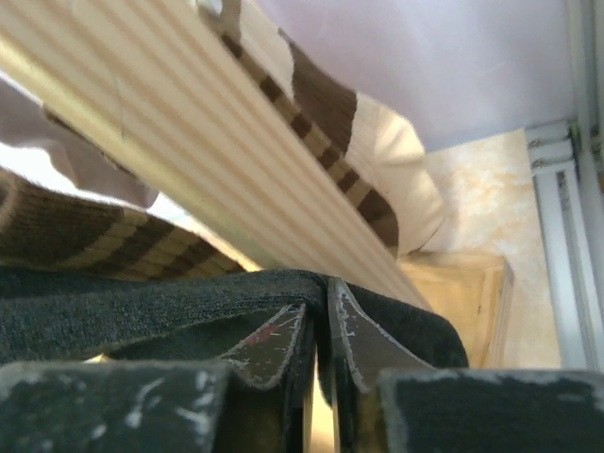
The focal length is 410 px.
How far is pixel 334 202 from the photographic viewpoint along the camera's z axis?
18.3 centimetres

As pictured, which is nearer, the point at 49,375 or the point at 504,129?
the point at 49,375

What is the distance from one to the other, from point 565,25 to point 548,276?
0.24 metres

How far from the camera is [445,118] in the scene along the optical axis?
19.00 inches

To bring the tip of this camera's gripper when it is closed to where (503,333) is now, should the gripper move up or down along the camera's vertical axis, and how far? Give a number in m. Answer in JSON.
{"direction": "down", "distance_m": 0.078}

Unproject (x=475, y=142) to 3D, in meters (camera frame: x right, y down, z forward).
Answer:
(0.218, -0.105, 0.497)

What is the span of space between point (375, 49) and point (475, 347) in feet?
1.02

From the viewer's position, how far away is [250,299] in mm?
125

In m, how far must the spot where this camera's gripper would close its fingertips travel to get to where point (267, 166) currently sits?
0.05

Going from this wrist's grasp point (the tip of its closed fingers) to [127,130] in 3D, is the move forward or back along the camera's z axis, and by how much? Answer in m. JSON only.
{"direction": "back", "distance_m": 0.039}

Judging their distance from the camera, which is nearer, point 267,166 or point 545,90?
point 267,166

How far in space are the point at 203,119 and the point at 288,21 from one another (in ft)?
1.10

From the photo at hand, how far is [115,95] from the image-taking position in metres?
0.11

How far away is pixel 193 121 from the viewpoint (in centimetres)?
12.6

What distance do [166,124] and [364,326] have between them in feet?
0.26

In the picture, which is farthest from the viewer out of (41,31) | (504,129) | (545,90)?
(504,129)

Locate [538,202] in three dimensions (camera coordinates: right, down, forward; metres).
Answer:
(0.259, -0.026, 0.426)

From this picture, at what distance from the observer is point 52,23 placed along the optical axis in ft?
0.32

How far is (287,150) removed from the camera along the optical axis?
0.16 m

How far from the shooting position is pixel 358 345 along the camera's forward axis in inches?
3.31

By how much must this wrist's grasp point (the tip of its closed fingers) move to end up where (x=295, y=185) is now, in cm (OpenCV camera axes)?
(-1.0, -3.8, 1.3)

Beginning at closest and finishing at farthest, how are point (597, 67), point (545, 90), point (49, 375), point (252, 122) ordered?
1. point (49, 375)
2. point (252, 122)
3. point (597, 67)
4. point (545, 90)

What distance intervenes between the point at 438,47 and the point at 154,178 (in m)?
0.38

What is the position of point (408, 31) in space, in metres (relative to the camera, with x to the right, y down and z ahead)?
(0.106, -0.194, 0.398)

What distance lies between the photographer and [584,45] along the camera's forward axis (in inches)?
14.12

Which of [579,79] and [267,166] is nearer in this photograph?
[267,166]

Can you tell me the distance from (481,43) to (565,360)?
31.3cm
